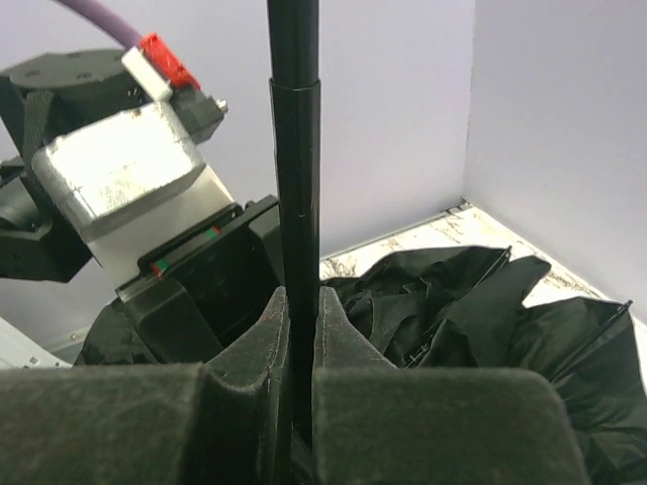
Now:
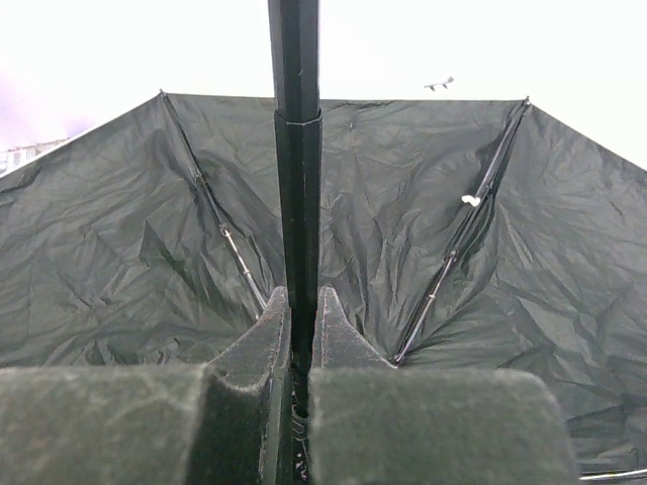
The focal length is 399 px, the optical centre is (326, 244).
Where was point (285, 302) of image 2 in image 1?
on the gripper
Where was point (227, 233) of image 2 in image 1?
hidden
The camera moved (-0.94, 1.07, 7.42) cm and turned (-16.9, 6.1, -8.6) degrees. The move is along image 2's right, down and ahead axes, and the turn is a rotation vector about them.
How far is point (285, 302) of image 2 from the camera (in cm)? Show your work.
Same point in image 1: it moves with the camera, so can't triangulate
Estimated depth ≈ 12.4 cm
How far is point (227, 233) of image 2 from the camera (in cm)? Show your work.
Same point in image 1: hidden, so can't triangulate
Estimated depth ≈ 39.1 cm
